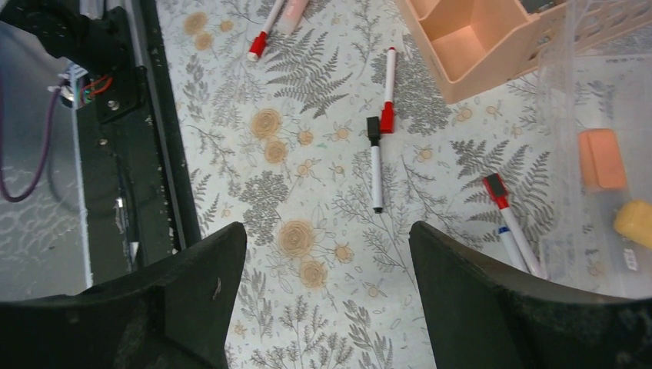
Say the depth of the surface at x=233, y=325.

Estimated at 35.0 centimeters.

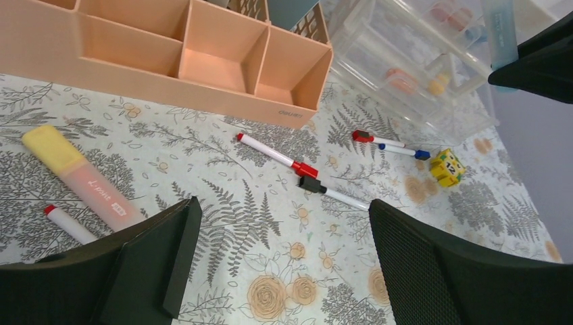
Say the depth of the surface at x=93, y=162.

Estimated at 25.3 centimeters.

